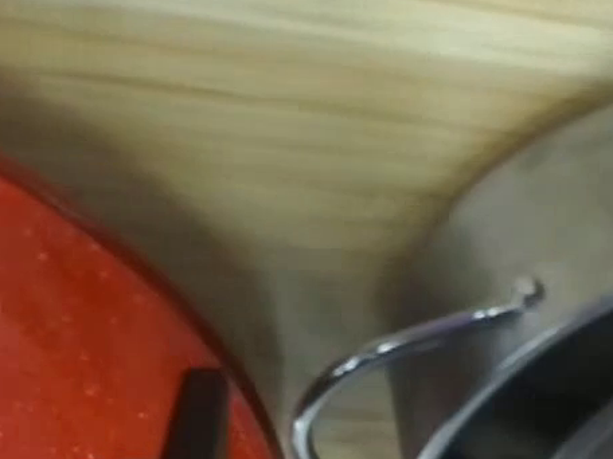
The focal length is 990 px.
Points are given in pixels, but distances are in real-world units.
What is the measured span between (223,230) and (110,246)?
0.028 meters

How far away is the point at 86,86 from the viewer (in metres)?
0.171

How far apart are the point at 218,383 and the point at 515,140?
0.251 feet

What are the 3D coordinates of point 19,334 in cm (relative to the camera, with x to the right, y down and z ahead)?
(-5.6, 2.1, 19.3)

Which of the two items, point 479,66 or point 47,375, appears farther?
point 47,375

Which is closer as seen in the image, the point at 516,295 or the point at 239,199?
the point at 516,295

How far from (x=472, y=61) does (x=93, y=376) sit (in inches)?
3.77

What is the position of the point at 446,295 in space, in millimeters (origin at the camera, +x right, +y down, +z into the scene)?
(26, 12, 181)

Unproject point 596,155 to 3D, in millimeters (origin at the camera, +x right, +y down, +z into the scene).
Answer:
(50, -13, 171)

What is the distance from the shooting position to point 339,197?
0.626ft

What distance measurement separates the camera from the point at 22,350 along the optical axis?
7.73 inches

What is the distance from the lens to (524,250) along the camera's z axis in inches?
6.49

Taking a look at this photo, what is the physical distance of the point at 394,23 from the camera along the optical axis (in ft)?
0.556

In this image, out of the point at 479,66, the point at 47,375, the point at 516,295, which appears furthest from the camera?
the point at 47,375

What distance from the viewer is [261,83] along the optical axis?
17.4cm

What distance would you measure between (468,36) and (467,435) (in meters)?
0.068

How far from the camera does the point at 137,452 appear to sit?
0.684 ft

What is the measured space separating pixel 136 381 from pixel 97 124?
0.053 meters

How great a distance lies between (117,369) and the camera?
19.4 centimetres

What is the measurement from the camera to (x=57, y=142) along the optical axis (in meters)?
0.178

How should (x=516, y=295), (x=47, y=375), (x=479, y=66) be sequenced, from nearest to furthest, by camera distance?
1. (x=516, y=295)
2. (x=479, y=66)
3. (x=47, y=375)

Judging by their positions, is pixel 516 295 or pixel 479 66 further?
pixel 479 66

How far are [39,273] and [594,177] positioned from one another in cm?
9.8
